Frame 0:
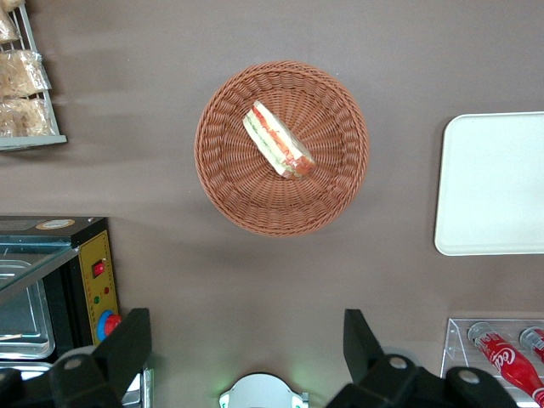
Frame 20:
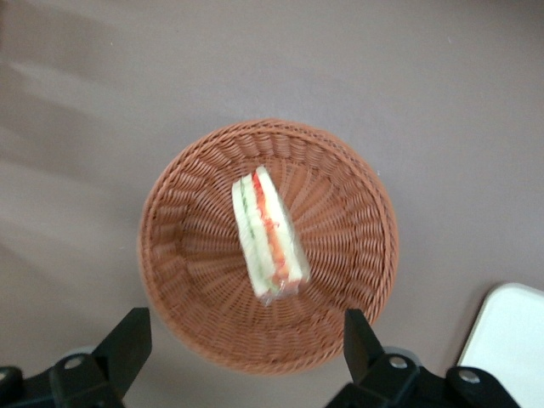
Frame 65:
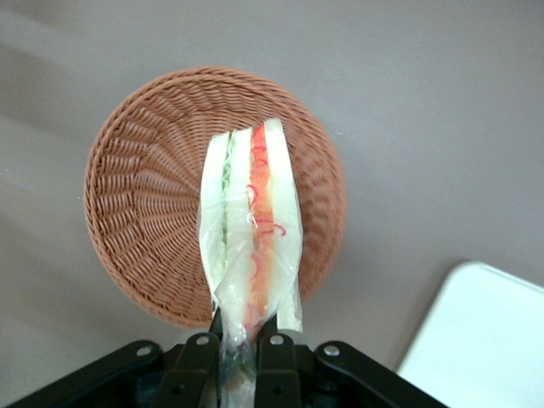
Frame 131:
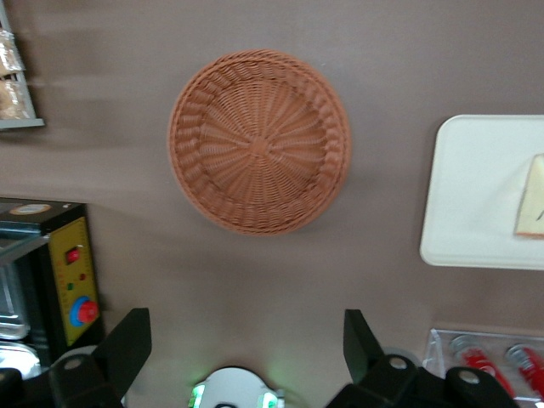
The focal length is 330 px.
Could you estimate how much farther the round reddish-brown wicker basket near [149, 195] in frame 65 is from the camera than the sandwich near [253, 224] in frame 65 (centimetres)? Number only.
25.2
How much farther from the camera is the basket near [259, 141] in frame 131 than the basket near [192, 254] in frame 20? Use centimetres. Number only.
14.8
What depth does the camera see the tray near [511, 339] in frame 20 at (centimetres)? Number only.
43.2
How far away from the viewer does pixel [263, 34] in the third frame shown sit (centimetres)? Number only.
37.9
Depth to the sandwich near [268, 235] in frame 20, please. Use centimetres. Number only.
31.8
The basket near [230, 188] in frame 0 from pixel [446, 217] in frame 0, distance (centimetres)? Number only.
41.3
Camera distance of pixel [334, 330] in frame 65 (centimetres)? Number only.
42.3
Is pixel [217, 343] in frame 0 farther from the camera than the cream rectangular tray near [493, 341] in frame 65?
yes
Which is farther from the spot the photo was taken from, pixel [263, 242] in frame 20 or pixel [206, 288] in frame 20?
pixel [206, 288] in frame 20
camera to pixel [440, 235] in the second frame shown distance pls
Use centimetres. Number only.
42.2
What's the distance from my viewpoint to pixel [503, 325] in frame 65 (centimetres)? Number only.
40.0
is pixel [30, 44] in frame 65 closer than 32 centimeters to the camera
no
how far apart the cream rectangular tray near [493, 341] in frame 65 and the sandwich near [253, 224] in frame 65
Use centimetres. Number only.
40.6
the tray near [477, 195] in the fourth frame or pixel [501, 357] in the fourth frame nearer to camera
tray near [477, 195] in the fourth frame
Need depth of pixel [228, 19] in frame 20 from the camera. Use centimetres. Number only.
39.8
